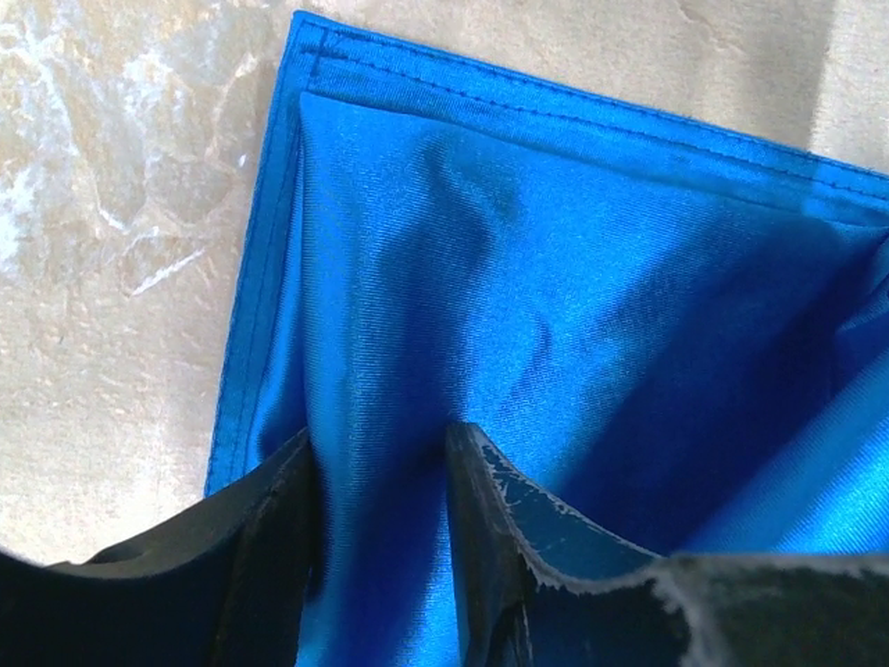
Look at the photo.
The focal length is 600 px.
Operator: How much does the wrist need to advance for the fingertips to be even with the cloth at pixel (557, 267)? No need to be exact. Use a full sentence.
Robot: The approach depth from the fingertips to the cloth at pixel (557, 267) is about 3 centimeters.
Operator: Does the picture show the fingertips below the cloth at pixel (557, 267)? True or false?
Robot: True.
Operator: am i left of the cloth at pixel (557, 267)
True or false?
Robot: true
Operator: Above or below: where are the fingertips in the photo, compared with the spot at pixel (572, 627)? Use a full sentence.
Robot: The fingertips appear above the spot at pixel (572, 627) in the photo.
